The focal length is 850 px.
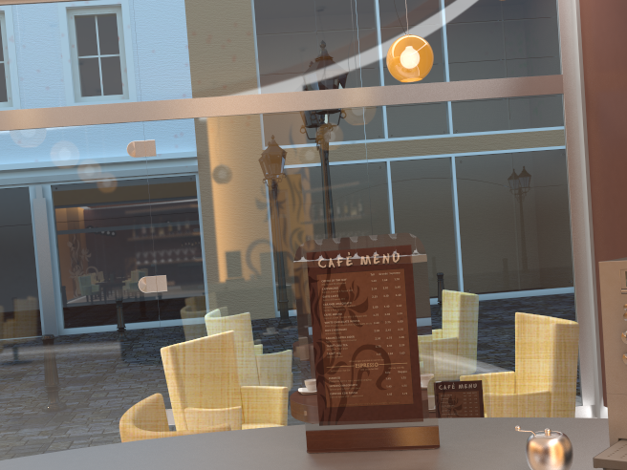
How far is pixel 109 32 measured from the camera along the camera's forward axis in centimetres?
622

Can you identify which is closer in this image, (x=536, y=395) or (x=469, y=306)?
(x=536, y=395)

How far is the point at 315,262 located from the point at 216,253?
15.4 feet

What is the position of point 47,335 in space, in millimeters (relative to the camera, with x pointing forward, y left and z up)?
(6117, 1957, -740)

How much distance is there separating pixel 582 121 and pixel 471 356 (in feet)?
6.42

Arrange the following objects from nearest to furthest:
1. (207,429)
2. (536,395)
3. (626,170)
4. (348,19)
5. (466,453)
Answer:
(466,453) < (207,429) < (536,395) < (626,170) < (348,19)

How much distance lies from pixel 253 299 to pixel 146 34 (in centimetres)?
210

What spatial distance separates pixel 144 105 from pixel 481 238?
2710 millimetres

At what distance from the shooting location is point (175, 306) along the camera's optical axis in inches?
245

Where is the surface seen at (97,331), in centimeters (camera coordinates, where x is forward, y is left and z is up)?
(616, 160, -71)

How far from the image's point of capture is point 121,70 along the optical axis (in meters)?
6.22

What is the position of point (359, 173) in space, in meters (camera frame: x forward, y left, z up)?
(6.42, -0.35, 0.46)

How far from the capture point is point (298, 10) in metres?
6.39

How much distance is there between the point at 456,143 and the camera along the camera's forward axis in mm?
6513

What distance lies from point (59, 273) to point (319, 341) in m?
4.86

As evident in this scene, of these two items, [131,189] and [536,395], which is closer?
[536,395]

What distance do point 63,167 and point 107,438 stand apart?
203cm

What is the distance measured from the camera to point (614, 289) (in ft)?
4.66

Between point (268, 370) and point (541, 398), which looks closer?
point (541, 398)

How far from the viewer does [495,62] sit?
21.5ft

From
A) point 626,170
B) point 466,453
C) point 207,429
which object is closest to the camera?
point 466,453

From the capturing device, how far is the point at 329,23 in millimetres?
6415

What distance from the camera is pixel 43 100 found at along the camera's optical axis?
615cm
